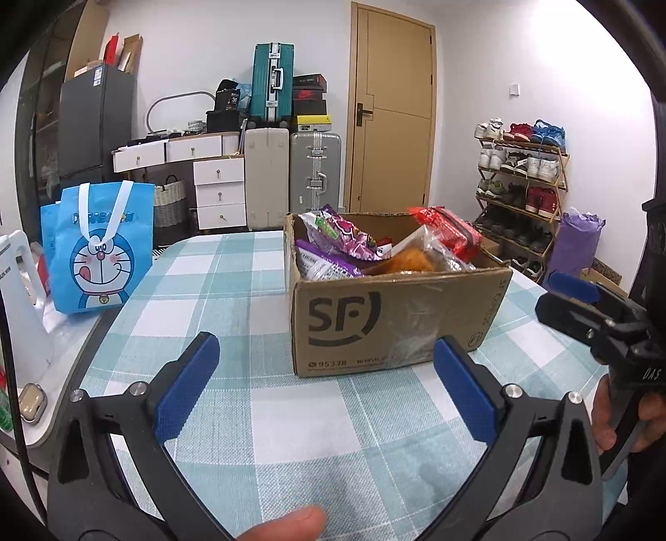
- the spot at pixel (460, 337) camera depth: 11 inches.
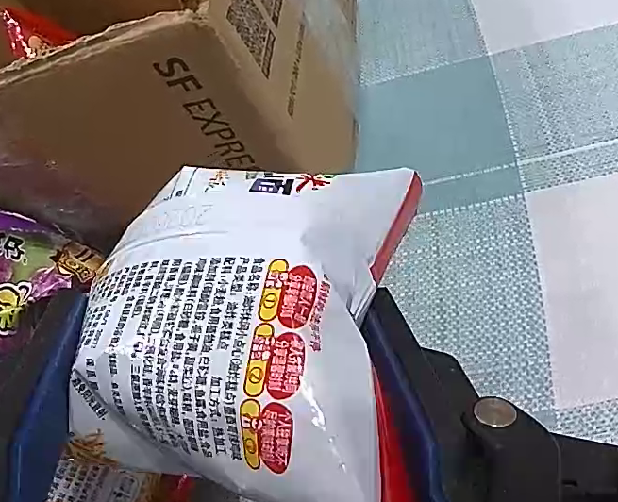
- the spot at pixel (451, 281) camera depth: 7 inches.
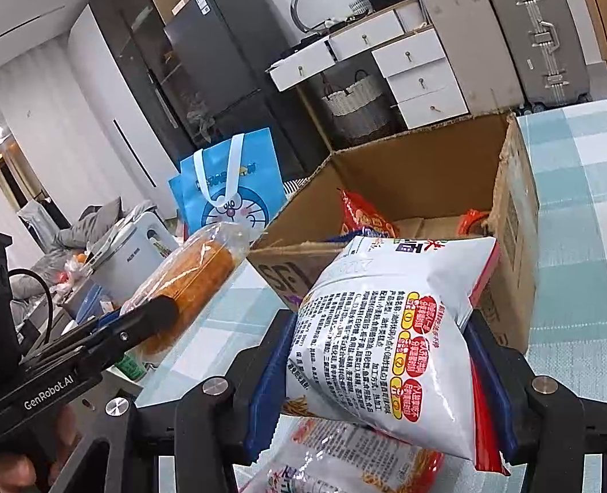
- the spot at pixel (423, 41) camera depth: 64 inches.
